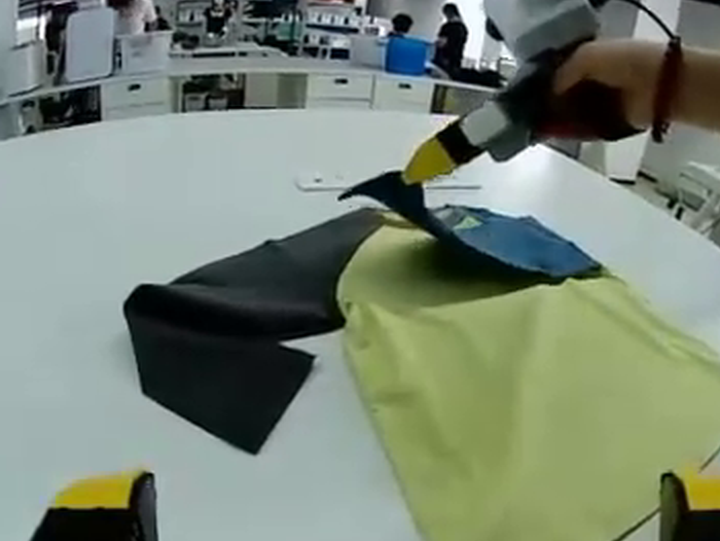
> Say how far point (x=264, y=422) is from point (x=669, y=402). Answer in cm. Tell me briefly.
From point (x=264, y=422) to point (x=669, y=402) it is 31.2 cm.
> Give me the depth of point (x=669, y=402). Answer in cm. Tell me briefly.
Measured from the camera, point (x=669, y=402) is 27.6 cm away.
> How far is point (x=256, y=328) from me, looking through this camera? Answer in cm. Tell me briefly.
Measured from the camera, point (x=256, y=328) is 31.0 cm away.
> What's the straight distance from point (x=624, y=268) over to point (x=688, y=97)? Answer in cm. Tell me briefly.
Point (x=624, y=268) and point (x=688, y=97) are 32.3 cm apart.
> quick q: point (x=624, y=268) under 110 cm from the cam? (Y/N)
Y.
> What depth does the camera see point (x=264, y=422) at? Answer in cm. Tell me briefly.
Point (x=264, y=422) appears at a camera distance of 24.8 cm.
